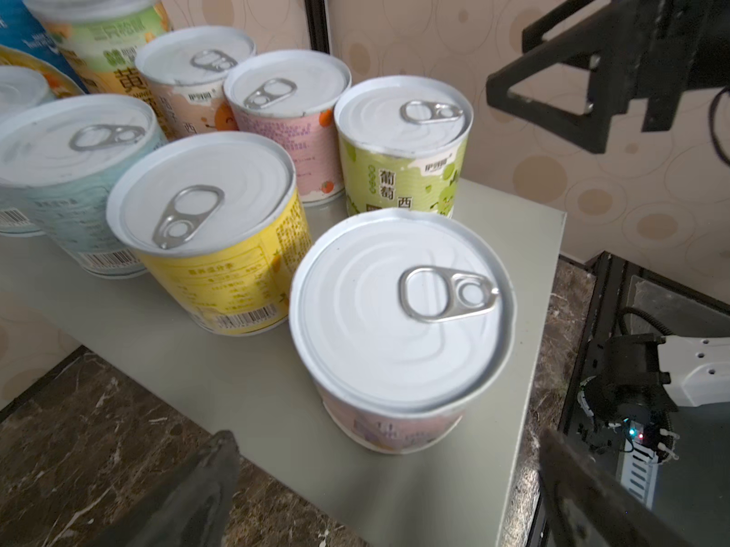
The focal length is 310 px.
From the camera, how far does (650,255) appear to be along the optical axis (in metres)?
0.562

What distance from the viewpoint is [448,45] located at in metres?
0.552

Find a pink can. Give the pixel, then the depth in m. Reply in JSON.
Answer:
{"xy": [400, 322], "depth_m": 0.100}

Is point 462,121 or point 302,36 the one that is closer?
point 462,121

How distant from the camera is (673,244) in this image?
526 millimetres

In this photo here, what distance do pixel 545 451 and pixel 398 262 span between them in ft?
0.236

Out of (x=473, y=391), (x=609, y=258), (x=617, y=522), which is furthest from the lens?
(x=609, y=258)

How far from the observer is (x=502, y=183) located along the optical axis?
0.662 metres

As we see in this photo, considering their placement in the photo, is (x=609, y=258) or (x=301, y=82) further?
(x=609, y=258)

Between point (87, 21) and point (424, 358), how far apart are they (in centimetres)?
27.3

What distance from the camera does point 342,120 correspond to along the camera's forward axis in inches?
6.56

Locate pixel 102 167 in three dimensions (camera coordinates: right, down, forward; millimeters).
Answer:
(-118, -45, 149)

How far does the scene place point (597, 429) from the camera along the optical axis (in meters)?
0.428

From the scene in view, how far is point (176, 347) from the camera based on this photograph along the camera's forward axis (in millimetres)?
165

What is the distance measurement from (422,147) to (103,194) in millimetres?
154

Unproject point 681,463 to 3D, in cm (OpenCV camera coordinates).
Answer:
(45.5, 25.5, 40.4)

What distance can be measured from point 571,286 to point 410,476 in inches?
23.38

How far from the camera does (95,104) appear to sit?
0.181 m
